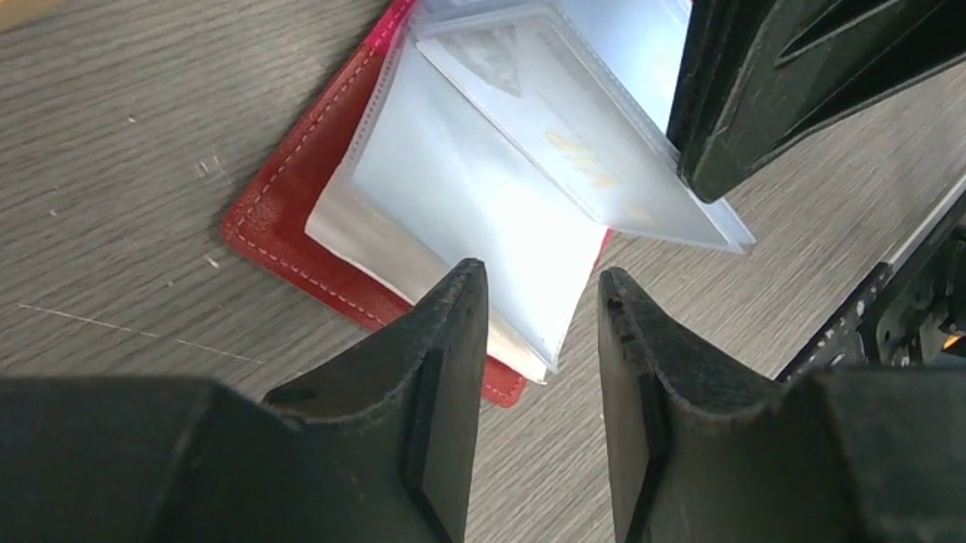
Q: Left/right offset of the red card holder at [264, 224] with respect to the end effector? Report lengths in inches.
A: 2.5 inches left.
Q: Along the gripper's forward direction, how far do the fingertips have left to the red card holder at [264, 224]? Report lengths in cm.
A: 0.9 centimeters.
